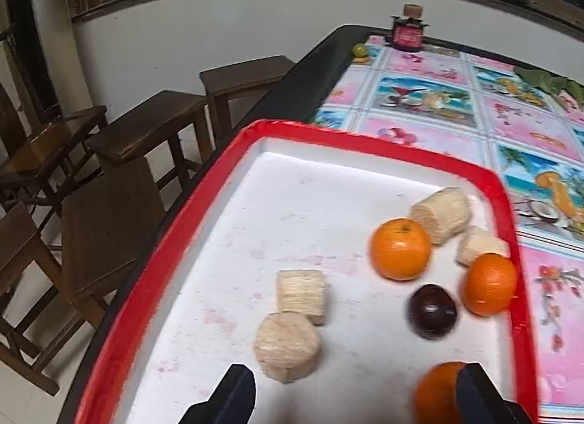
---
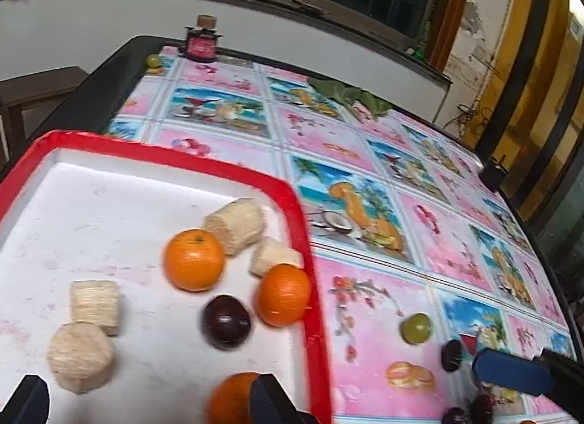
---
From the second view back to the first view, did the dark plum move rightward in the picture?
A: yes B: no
A
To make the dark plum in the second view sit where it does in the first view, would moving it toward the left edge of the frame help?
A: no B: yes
A
